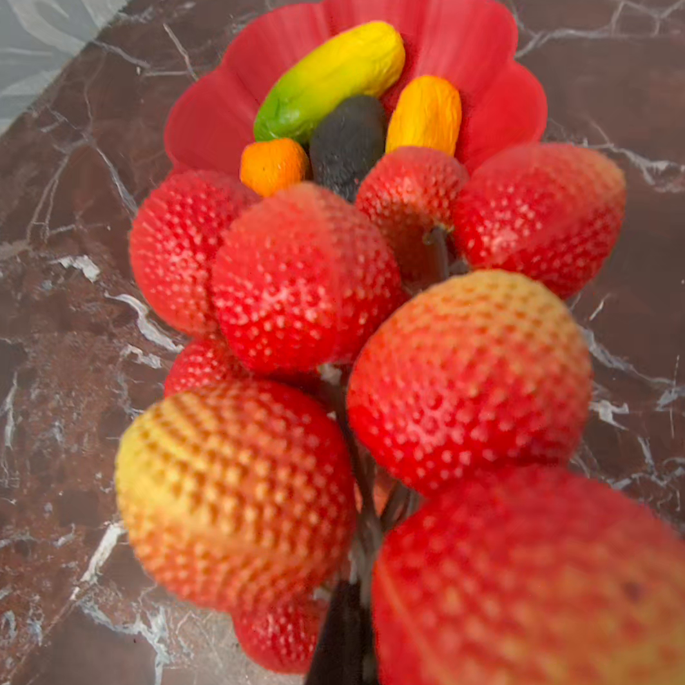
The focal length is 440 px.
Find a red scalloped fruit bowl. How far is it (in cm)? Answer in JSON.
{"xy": [456, 28], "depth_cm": 30.1}
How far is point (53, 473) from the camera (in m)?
0.293
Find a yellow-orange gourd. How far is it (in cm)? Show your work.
Location: (426, 119)
Opposite edges: (393, 112), (460, 118)
Span in pixels = √((460 - 393)² + (118 - 112)²) = 67 px
Physical span ≈ 4.5 cm
Distance from the camera = focal length · physical span / span in pixels = 440 · 4.5 / 67 = 29.6 cm
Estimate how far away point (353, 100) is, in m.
0.295
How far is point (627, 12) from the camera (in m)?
0.326
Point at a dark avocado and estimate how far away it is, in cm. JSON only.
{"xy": [349, 135], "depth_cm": 27.8}
